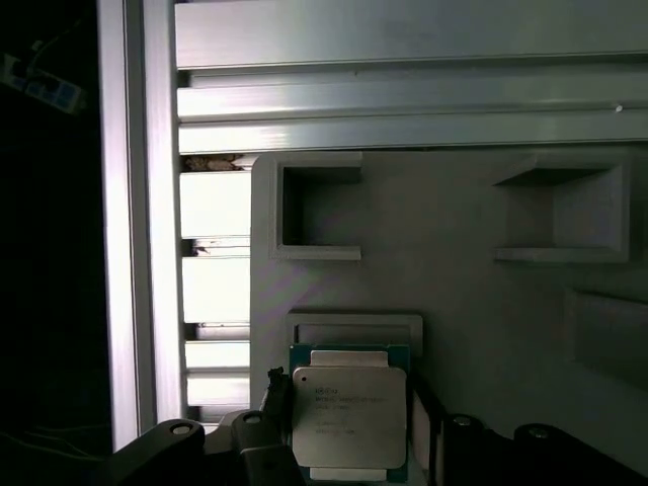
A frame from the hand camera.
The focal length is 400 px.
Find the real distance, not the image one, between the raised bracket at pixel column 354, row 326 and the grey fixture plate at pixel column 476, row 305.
56 mm.

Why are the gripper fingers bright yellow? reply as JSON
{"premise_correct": false, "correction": "The gripper fingers are black, not bright yellow."}

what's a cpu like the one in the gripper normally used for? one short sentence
It runs a computer's instructions and does its main processing.

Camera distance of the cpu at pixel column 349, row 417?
144 mm.

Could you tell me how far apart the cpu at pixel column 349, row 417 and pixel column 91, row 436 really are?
1172 mm.

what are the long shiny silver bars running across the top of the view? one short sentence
They look like metal profile rails, probably aluminium.

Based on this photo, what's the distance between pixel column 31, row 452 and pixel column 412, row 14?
1352 mm.

